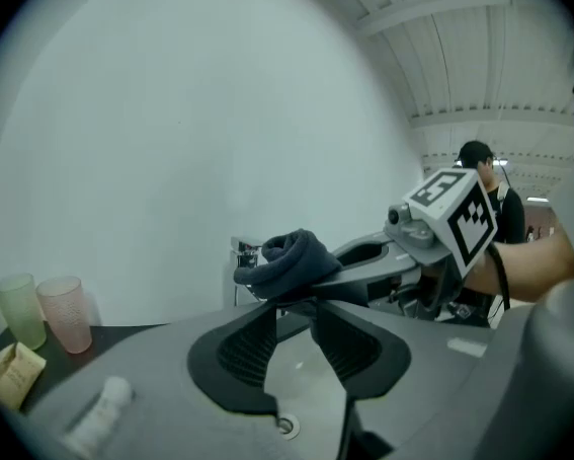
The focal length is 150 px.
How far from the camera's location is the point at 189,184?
24.1 centimetres

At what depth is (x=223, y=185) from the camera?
280mm

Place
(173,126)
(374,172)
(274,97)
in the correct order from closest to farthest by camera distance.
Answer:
(173,126) → (274,97) → (374,172)

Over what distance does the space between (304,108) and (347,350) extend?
54.3 centimetres

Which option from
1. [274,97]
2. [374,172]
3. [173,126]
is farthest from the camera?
[374,172]

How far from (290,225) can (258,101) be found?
1.046ft

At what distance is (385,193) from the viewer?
0.868 meters

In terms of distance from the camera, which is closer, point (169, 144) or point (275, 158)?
point (169, 144)

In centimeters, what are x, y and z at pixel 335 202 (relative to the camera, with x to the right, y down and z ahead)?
(17.0, -9.8, 51.5)

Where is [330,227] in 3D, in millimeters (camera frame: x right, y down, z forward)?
(149, -9, 508)

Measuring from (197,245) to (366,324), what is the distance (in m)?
0.282

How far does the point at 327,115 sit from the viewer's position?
1.504ft

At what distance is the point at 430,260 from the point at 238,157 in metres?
0.343

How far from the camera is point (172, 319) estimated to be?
0.228m

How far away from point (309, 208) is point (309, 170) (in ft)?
0.361

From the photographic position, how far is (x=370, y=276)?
11.8 cm

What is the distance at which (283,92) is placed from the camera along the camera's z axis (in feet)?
1.113

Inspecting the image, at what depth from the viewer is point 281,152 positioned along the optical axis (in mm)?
359

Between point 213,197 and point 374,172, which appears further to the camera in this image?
point 374,172

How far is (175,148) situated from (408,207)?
35.4 cm

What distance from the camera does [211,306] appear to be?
0.278 metres

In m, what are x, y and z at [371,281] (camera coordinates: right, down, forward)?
(0.072, 0.044, 0.117)
